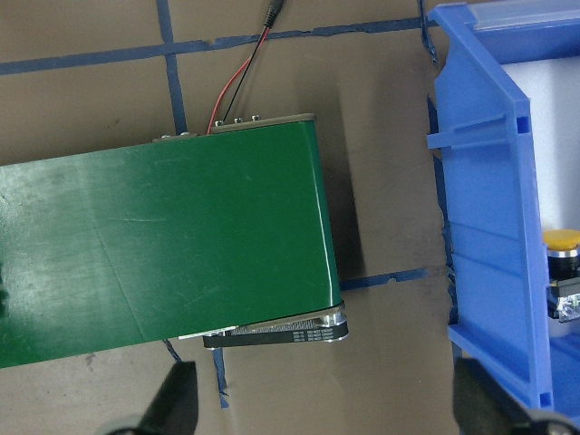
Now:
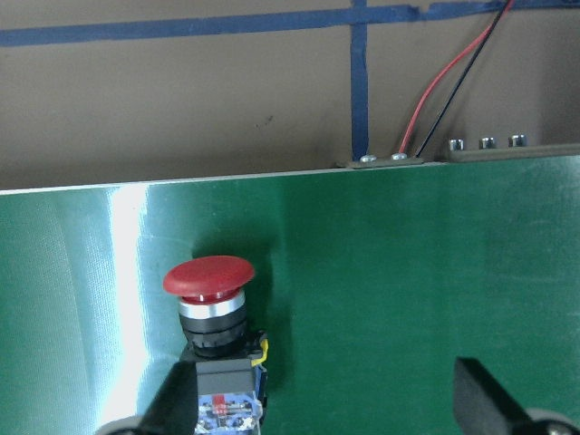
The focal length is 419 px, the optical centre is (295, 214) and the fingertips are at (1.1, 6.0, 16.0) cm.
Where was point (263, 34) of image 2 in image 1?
[105, 65]
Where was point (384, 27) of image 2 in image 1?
[187, 55]
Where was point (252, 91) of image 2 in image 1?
[102, 103]
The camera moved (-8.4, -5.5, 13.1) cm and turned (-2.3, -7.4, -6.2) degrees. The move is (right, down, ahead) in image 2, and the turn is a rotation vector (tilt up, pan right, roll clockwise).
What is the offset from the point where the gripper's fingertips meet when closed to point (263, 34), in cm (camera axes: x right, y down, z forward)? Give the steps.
In image 1: (105, 65)
Lens distortion: small
Corrected for the turn = (105, 65) rotated by (2.3, 7.4, 6.2) degrees = (182, 37)
Parallax in x = 182 - 263 = -81 px
Pixels from centre = 182 - 295 = -113 px
Depth = (focal length · move right - pixels from centre · move ahead) / parallax = (419 · (-8.4) - (-113) · 13.1) / (-81) = (-3519.6 - (-1480.3)) / (-81) = -2039.3 / (-81) = 25.2 cm
Right of the camera = (x - centre x) · depth / focal length = (263 - 295) · 25.2 / 419 = -1.9 cm
Down from the camera = (y - centre y) · depth / focal length = (34 - 214) · 25.2 / 419 = -10.8 cm
From the fingertips = (right, down, depth) - fingertips = (-1.9, -10.8, 25.2) - (1.1, 6.0, 16.0) = (-3.0, -16.8, 9.2) cm
Is that point where the fingertips would close? no
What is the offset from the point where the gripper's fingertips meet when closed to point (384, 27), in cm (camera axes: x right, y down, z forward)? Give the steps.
In image 1: (187, 55)
Lens distortion: small
Corrected for the turn = (187, 55) rotated by (2.3, 7.4, 6.2) degrees = (260, 31)
Parallax in x = 260 - 384 = -124 px
Pixels from centre = 260 - 295 = -35 px
Depth = (focal length · move right - pixels from centre · move ahead) / parallax = (419 · (-8.4) - (-35) · 13.1) / (-124) = (-3519.6 - (-458.5)) / (-124) = -3061.1 / (-124) = 24.7 cm
Right of the camera = (x - centre x) · depth / focal length = (384 - 295) · 24.7 / 419 = 5.2 cm
Down from the camera = (y - centre y) · depth / focal length = (27 - 214) · 24.7 / 419 = -11.0 cm
From the fingertips = (right, down, depth) - fingertips = (5.2, -11.0, 24.7) - (1.1, 6.0, 16.0) = (4.1, -17.0, 8.7) cm
Is that point where the fingertips would close? no
